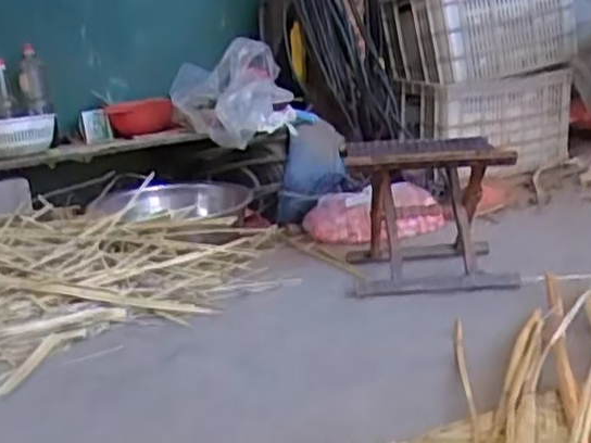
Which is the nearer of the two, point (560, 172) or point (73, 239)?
point (73, 239)

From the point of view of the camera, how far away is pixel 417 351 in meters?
1.140

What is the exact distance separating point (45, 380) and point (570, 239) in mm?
1054

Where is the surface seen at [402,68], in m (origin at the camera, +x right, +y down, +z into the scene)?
(0.264, -0.377, 1.898)

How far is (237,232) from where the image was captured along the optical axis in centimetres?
148.6

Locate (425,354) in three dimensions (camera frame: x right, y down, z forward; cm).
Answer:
(19.1, 19.6, 113.5)

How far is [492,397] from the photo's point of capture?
4.067 feet

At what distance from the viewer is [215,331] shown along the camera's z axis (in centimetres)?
125.6

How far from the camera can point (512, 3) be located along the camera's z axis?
1.750 meters

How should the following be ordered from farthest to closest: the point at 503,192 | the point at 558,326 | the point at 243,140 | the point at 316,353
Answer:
the point at 503,192, the point at 243,140, the point at 316,353, the point at 558,326

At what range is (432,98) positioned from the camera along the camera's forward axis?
182.0cm

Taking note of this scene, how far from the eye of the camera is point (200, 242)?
1.477 m

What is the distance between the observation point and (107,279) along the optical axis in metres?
1.371

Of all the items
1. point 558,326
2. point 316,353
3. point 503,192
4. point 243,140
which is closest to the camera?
point 558,326

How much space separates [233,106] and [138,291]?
497mm

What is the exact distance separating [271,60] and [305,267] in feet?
1.618

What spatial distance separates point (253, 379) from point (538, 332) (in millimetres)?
402

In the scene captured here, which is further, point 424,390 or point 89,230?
point 89,230

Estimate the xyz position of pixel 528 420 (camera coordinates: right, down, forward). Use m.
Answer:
(0.245, 0.210, 0.814)

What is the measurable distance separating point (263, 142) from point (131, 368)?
719mm

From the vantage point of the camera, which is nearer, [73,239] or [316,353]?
[316,353]

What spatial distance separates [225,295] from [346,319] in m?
0.269

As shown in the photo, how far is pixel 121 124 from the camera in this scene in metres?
1.820
